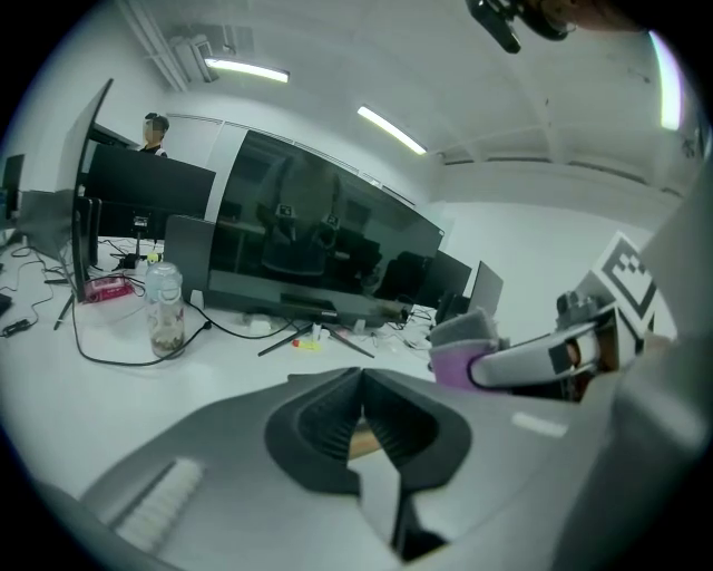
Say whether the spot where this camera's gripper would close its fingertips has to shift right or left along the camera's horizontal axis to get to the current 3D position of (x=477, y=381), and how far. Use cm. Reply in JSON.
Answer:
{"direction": "right", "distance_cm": 8.3}

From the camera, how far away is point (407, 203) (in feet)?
11.084

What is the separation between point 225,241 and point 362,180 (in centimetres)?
33.7

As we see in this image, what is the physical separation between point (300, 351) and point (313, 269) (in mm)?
222

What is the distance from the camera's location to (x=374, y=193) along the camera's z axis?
390mm

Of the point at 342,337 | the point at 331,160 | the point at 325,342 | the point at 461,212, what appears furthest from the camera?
the point at 461,212

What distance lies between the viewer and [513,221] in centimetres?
195.6

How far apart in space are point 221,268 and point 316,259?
0.218 meters

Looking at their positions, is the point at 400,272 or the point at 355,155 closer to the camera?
the point at 400,272

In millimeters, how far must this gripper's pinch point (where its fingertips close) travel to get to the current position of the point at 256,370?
326

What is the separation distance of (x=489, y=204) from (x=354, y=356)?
129.80 inches

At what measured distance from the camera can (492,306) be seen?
103.9cm

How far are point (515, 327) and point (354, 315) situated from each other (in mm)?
2448

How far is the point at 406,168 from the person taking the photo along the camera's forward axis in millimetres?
3058

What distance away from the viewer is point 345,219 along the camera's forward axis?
0.383 m

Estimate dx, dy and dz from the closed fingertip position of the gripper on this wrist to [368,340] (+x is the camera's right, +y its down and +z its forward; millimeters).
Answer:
(20, 150, 488)

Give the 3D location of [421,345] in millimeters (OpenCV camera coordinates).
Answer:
(264, 259, 682)

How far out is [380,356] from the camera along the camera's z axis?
524 millimetres

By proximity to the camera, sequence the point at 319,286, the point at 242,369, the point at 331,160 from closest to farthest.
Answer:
the point at 242,369
the point at 319,286
the point at 331,160

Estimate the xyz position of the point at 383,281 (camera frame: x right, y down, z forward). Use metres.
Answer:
(0.069, -0.011, 0.498)

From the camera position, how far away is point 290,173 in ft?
0.969

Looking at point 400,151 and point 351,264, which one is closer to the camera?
point 351,264

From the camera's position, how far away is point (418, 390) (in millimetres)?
67

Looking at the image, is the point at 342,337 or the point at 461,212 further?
the point at 461,212

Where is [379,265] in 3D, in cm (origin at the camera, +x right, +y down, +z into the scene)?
(5.3, -5.5, 47.2)

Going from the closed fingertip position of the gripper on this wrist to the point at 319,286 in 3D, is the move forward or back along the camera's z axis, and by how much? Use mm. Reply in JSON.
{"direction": "forward", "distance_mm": 307}

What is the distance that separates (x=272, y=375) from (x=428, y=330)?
794 millimetres
